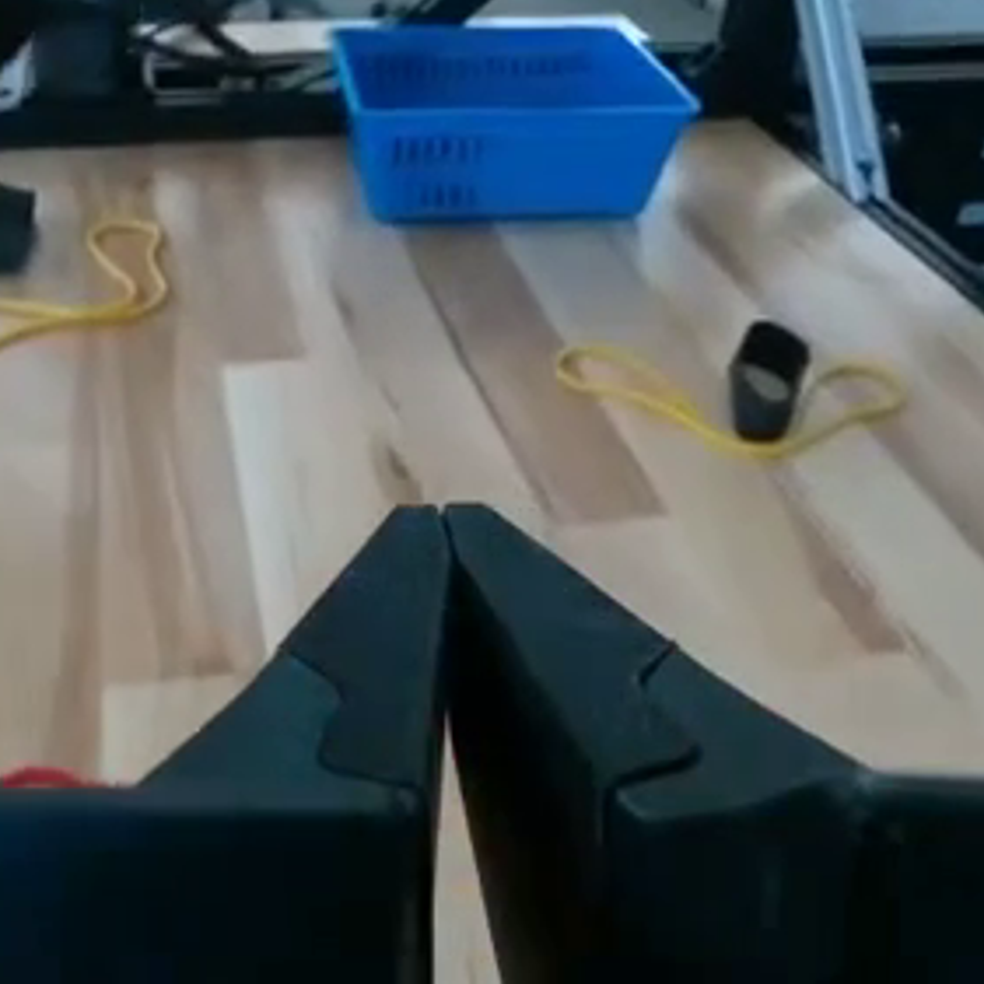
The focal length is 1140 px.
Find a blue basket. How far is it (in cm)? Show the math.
Pixel: (516, 124)
Edges: (352, 125), (692, 120)
Size in pixels = √((692 − 352)² + (125 − 120)²) = 340 px
Actual size ≈ 14.7 cm
Depth = focal length × actual size ÷ size in pixels = 1140 × 14.7 ÷ 340 = 49.3 cm
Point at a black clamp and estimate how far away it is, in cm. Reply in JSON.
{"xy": [1, 243], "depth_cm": 46.6}
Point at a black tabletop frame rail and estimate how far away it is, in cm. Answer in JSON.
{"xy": [975, 92], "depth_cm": 63.7}
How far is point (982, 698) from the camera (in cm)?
30.0
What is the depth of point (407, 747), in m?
0.06
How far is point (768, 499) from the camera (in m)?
0.36
